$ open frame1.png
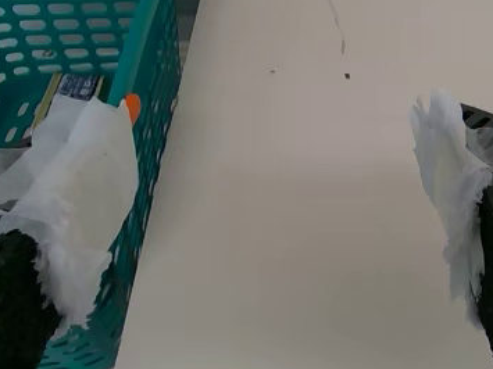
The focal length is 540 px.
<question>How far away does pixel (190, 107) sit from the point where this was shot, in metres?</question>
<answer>0.413 meters</answer>
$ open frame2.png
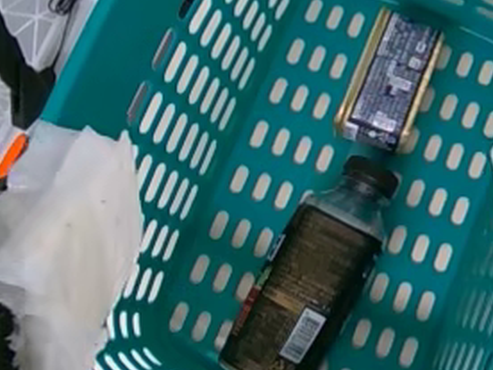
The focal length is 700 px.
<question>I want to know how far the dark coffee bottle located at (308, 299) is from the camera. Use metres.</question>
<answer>0.444 meters</answer>
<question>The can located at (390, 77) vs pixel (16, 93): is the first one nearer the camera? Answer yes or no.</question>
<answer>Yes</answer>
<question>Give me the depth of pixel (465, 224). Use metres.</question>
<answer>0.504 meters</answer>
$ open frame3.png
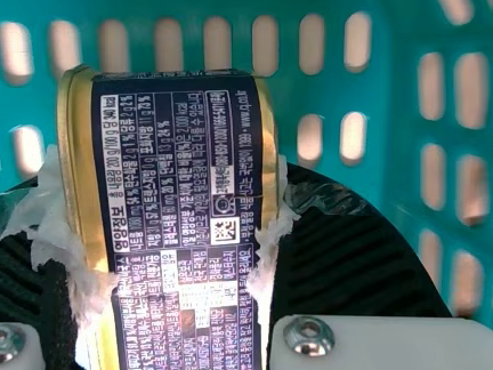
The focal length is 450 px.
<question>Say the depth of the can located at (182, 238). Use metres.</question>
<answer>0.105 meters</answer>
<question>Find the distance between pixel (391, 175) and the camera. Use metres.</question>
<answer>0.194 meters</answer>
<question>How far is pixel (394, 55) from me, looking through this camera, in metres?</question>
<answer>0.179 meters</answer>
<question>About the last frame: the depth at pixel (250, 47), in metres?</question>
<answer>0.171 meters</answer>
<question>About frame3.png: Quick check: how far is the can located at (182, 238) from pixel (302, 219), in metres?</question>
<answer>0.029 meters</answer>
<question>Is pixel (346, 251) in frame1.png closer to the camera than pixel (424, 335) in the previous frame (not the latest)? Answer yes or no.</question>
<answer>Yes</answer>
